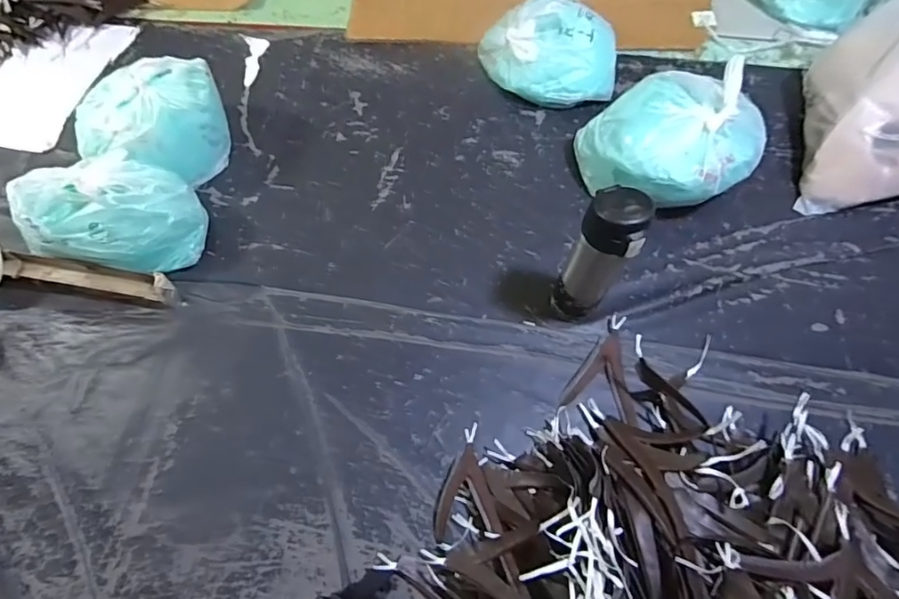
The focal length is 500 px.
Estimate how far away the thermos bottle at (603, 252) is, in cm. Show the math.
Edge pixels: (631, 187), (577, 318)
Physical size ~ 17.5 cm
Size in pixels = sqrt((631 - 577)**2 + (318 - 187)**2) = 142 px
Distance = focal length * physical size / size in pixels = 500 * 17.5 / 142 = 61.6 cm
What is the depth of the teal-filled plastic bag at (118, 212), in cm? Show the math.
Edge pixels: (4, 190), (208, 227)
Physical size ~ 31.3 cm
Size in pixels = sqrt((208 - 4)**2 + (227 - 190)**2) = 207 px
Distance = focal length * physical size / size in pixels = 500 * 31.3 / 207 = 75.6 cm
